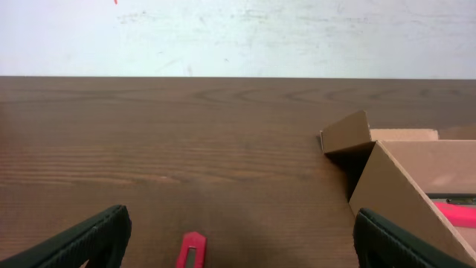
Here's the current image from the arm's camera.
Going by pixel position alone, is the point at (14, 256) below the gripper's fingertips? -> Yes
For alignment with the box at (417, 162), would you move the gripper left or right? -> Right
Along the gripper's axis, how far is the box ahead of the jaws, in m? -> 0.154 meters
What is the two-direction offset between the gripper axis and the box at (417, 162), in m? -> Right by 0.197 meters, down by 0.072 meters
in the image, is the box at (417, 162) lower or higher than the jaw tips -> Higher
